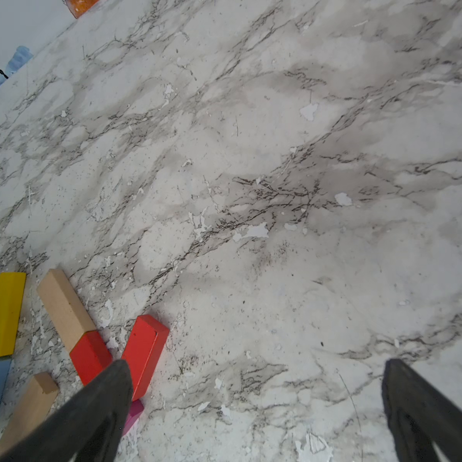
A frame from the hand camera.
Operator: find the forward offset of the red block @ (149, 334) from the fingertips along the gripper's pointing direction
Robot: 10.1 centimetres.
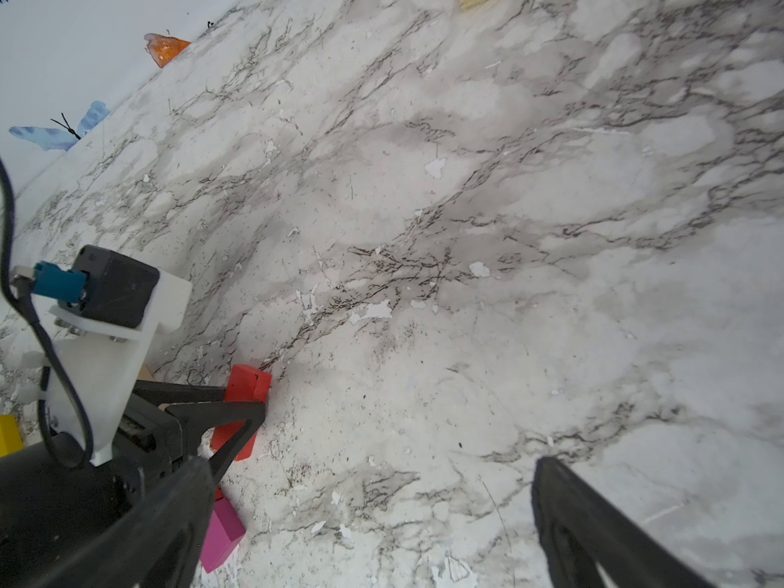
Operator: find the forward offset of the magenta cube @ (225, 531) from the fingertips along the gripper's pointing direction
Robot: 7.3 centimetres.
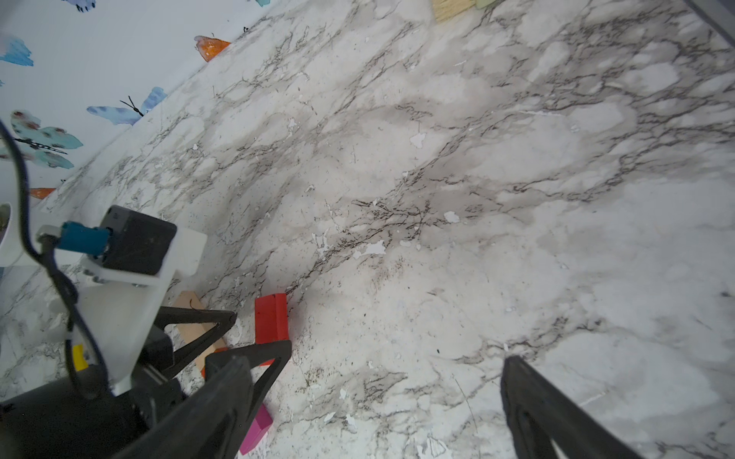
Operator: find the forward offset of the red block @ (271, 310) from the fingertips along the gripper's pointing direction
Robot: 12.9 centimetres.
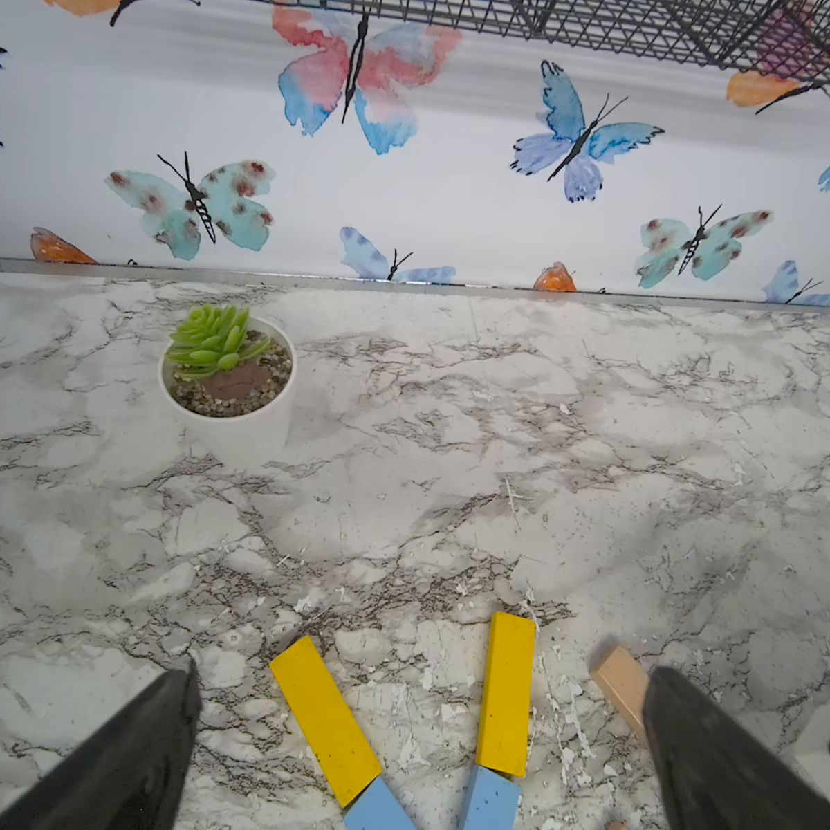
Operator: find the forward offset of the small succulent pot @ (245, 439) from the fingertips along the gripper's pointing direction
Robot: 22.8 centimetres.
